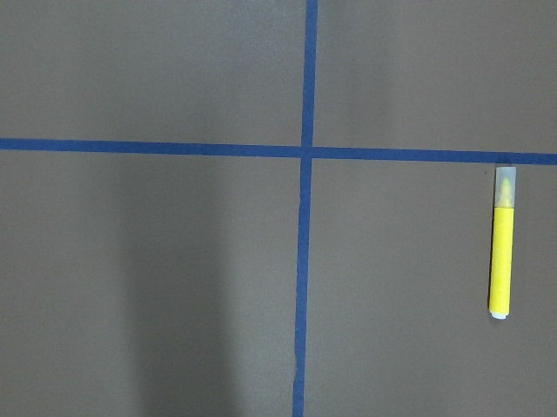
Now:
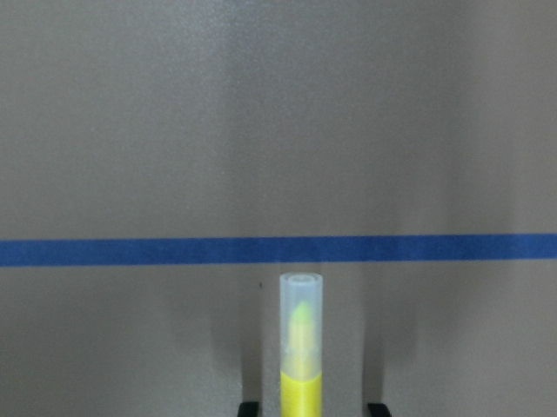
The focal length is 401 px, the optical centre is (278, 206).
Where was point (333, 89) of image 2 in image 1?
[518, 90]
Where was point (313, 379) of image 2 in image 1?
[511, 209]
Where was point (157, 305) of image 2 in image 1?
[440, 179]
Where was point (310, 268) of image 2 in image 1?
[506, 165]
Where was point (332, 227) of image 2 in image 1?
[516, 147]
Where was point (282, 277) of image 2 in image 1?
[497, 168]
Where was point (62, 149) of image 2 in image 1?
[407, 112]
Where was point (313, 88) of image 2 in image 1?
[510, 89]
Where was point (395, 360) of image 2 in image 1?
[541, 208]
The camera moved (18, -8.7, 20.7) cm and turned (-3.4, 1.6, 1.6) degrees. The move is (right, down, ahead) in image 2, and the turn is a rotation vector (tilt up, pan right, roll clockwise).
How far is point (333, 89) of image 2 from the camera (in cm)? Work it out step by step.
Match in image 1: (518, 90)
Lens distortion: small
Corrected for the turn = (518, 90) rotated by (3.4, -1.6, -1.6) degrees = (504, 59)
Parallax in x = 504 - 333 = 171 px
Pixels from centre = 504 - 278 = 226 px
Depth = (focal length · move right - pixels from centre · move ahead) / parallax = (401 · 18 - 226 · 20.7) / 171 = (7218 - 4678.2) / 171 = 2539.8 / 171 = 14.9 cm
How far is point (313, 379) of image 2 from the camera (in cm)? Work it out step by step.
Match in image 1: (511, 209)
Lens distortion: small
Corrected for the turn = (511, 209) rotated by (3.4, -1.6, -1.6) degrees = (496, 179)
Parallax in y = 179 - 379 = -200 px
Pixels from centre = 179 - 206 = -27 px
Depth = (focal length · move down - pixels from centre · move ahead) / parallax = (401 · (-8.7) - (-27) · 20.7) / (-200) = (-3488.7 - (-558.9)) / (-200) = -2929.8 / (-200) = 14.6 cm
